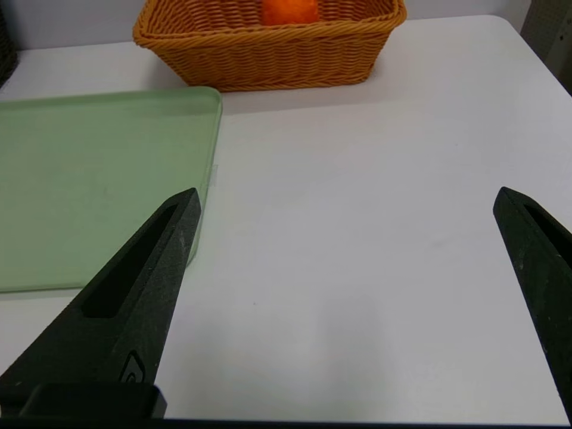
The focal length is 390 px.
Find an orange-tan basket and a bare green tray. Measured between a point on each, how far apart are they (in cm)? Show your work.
Orange-tan basket: at (230, 54), depth: about 42.0 cm
Bare green tray: at (56, 170), depth: about 39.8 cm
Gap across the image: about 21.9 cm
Depth gap = 42.0 - 39.8 = 2.2 cm
Distance = sqrt(gap across the image^2 + depth gap^2) = sqrt(21.9^2 + 2.2^2) = 22.0 cm
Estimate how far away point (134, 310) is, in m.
0.075
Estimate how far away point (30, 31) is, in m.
0.564
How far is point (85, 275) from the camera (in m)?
0.317
